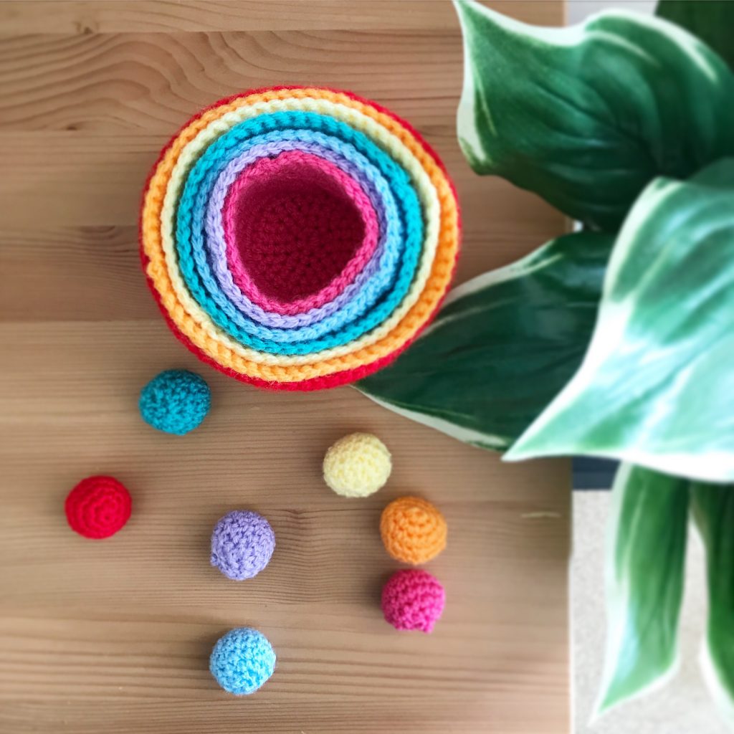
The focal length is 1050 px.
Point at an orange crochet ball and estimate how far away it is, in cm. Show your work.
Pixel: (413, 530)
Edge pixels: (388, 505), (436, 555)
Size in pixels = √((436 − 388)² + (555 − 505)²) = 69 px
Actual size ≈ 3.2 cm
Depth = focal length × actual size ÷ size in pixels = 1050 × 3.2 ÷ 69 = 48.7 cm
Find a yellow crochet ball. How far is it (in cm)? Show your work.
Pixel: (357, 465)
Edge pixels: (325, 481), (388, 451)
Size in pixels = √((388 − 325)² + (481 − 451)²) = 70 px
Actual size ≈ 3.2 cm
Depth = focal length × actual size ÷ size in pixels = 1050 × 3.2 ÷ 70 = 48.0 cm
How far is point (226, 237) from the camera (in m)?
0.44
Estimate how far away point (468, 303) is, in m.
0.46
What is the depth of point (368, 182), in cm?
43.6
